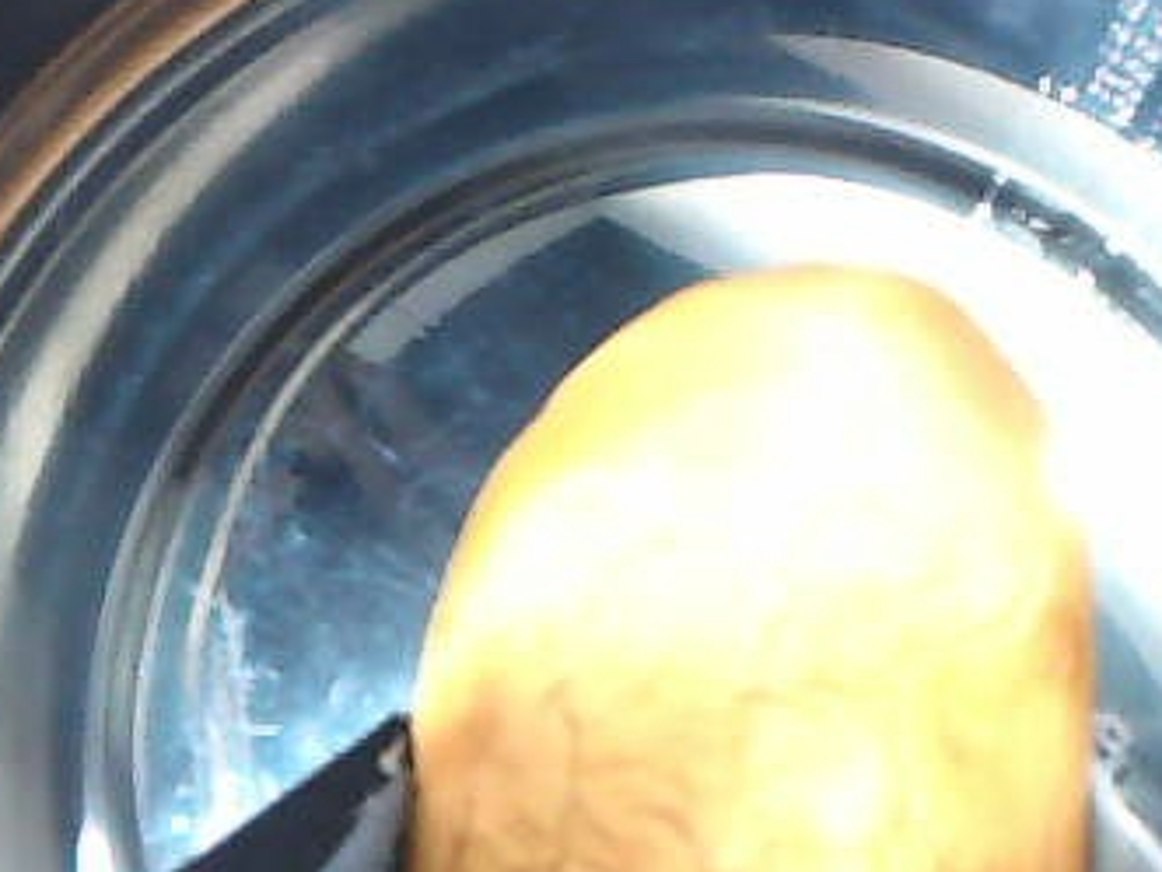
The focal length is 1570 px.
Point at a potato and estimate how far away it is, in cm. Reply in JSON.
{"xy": [740, 772], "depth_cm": 10.4}
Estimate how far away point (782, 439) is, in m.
0.11
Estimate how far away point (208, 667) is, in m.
0.18
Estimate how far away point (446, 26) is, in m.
0.16
